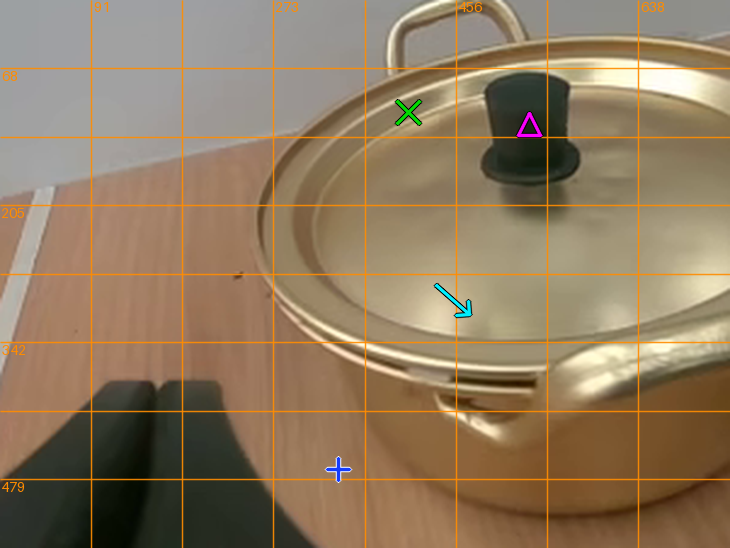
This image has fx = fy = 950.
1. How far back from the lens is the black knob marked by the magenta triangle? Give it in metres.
The black knob marked by the magenta triangle lies at roughly 0.263 m from the camera.
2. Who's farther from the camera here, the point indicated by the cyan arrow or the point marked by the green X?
Between the point indicated by the cyan arrow and the point marked by the green X, the more distant from the lens is the point marked by the green X.
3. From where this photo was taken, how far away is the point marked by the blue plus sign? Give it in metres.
From where the picture was taken, the point marked by the blue plus sign is about 0.303 m away.
